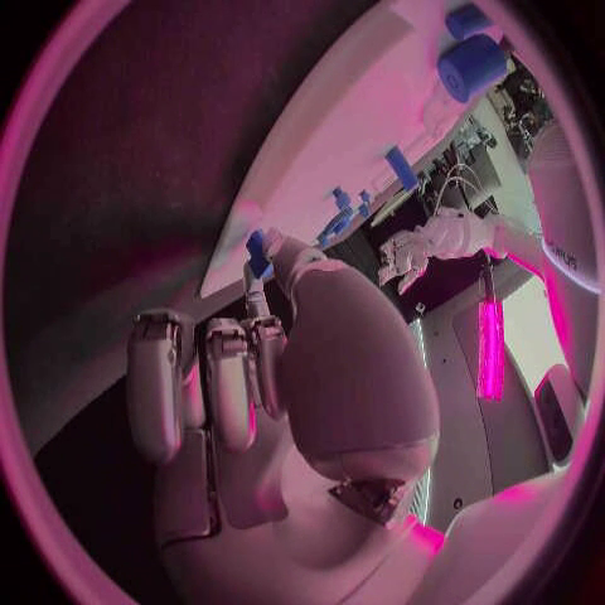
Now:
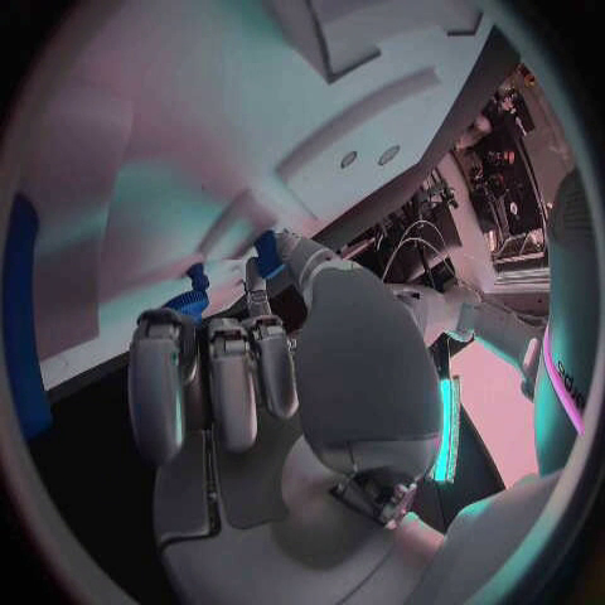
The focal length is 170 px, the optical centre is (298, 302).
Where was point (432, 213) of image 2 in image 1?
[471, 154]
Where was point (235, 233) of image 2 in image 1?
[385, 175]
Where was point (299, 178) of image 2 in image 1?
[409, 154]
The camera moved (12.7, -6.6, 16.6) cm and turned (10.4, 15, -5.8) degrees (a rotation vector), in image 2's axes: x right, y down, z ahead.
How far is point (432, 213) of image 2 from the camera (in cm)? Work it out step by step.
Same point in image 1: (471, 154)
Lens distortion: too large to triangulate
Depth by eye ~ 104.4 cm
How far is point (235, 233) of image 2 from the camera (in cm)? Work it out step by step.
Same point in image 1: (385, 175)
Lens distortion: too large to triangulate
Depth by eye ~ 10.5 cm
